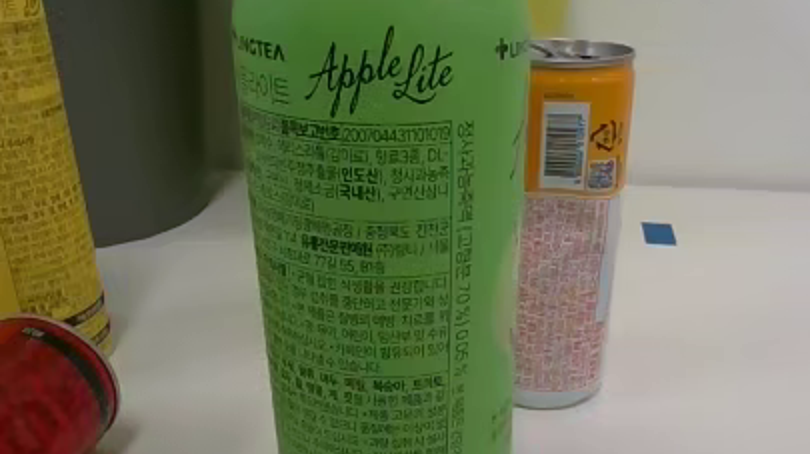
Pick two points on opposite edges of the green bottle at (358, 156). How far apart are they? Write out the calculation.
True span ≈ 5.8 cm
Endpoints: (245, 156), (523, 156)
Span in the image = 523 - 245 = 278 px
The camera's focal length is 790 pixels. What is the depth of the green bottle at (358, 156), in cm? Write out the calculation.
Distance = focal length · true span / span in the image = 790 · 5.8 / 278 = 16.5 cm
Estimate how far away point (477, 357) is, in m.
0.179
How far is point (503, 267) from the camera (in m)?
0.176
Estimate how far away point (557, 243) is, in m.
0.279
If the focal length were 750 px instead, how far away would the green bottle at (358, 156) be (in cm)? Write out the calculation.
Distance = focal length · true span / span in the image = 750 · 5.8 / 278 = 15.6 cm
